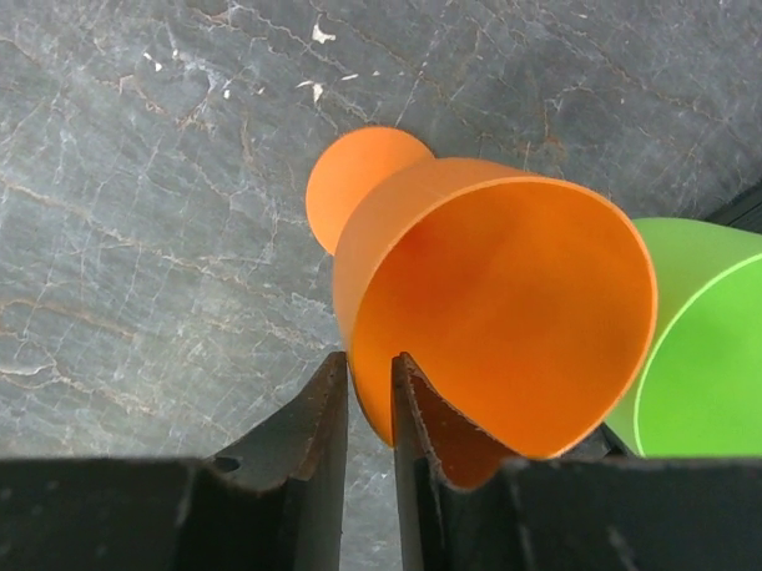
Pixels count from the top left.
The gripper backs away from the orange cup at pixel 493,268 by moving to the left.
For the green cup at pixel 753,370 to line up with the gripper, a person would need to move it in this view to the left.
In image terms, the vertical direction the orange cup at pixel 493,268 must move to reach the green cup at pixel 753,370 is down.
